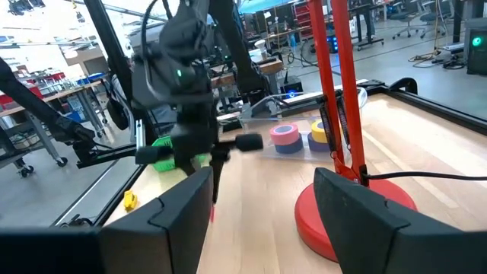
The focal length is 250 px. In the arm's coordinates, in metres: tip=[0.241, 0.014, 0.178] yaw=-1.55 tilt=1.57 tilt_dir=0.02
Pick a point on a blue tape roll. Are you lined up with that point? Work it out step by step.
Blue tape roll: at (291, 148)
Going straight down, the gripper lands: below the picture
Error right in the picture ≈ 0.045 m
Error up in the picture ≈ 0.358 m
Picture right, in the arm's axes = (cos(yaw), sin(yaw)) = (cos(-1.55), sin(-1.55)) = (0.021, -1.000)
Picture up, in the arm's axes = (-sin(yaw), cos(yaw)) = (1.000, 0.021)
Move = error right × picture right + error up × picture up = 0.045 × (0.021, -1.000) + 0.358 × (1.000, 0.021) = (0.359, -0.037) m
New position = tip + move = (0.241, 0.014) + (0.359, -0.037) = (0.600, -0.023) m
Length of the move = √(0.359² + (-0.037)²) = 0.361 m
Lined up (within 0.02 m)? 0.361 ≥ 0.02, so no
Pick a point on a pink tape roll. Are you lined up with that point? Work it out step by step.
Pink tape roll: at (284, 133)
Going straight down, the gripper lands: below the picture
Error right in the picture ≈ 0.039 m
Error up in the picture ≈ 0.352 m
Picture right, in the arm's axes = (cos(yaw), sin(yaw)) = (cos(-1.55), sin(-1.55)) = (0.021, -1.000)
Picture up, in the arm's axes = (-sin(yaw), cos(yaw)) = (1.000, 0.021)
Move = error right × picture right + error up × picture up = 0.039 × (0.021, -1.000) + 0.352 × (1.000, 0.021) = (0.353, -0.032) m
New position = tip + move = (0.241, 0.014) + (0.353, -0.032) = (0.594, -0.018) m
Length of the move = √(0.353² + (-0.032)²) = 0.354 m
Lined up (within 0.02 m)? 0.354 ≥ 0.02, so no
